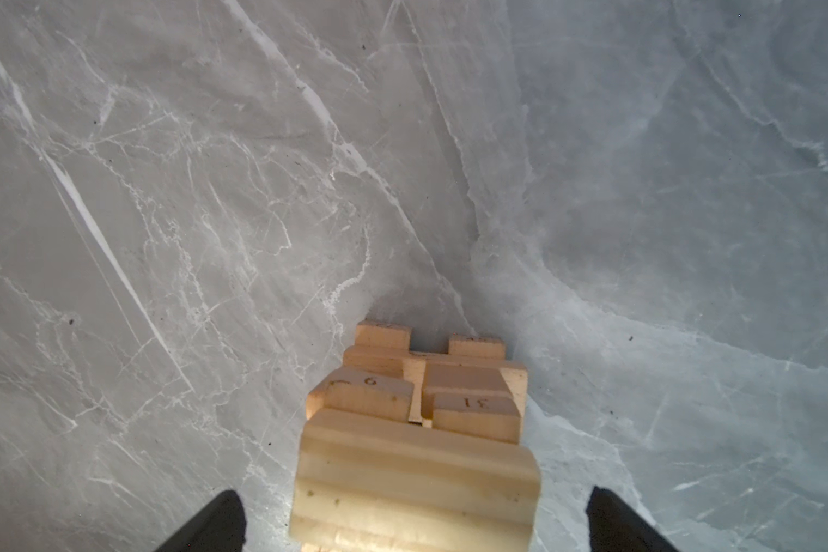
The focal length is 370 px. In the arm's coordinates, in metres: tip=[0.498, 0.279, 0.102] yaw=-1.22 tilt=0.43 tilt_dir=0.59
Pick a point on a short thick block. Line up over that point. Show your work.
Short thick block: pixel (416, 487)
Spot straight below the gripper: (411, 509)
Error right in the picture ≈ 0.002 m
Error up in the picture ≈ 0.008 m
Picture right, in the arm's axes = (cos(yaw), sin(yaw)) = (cos(-1.22), sin(-1.22)) = (0.344, -0.939)
Picture up, in the arm's axes = (-sin(yaw), cos(yaw)) = (0.939, 0.344)
Move = error right × picture right + error up × picture up = 0.002 × (0.344, -0.939) + 0.008 × (0.939, 0.344) = (0.008, 0.001) m
Target = tip + move = (0.498, 0.279) + (0.008, 0.001) = (0.506, 0.280) m
Length of the move = √(0.008² + 0.001²) = 0.008 m
Lined up to begin with (within 0.02 m)? 0.008 < 0.02, so yes
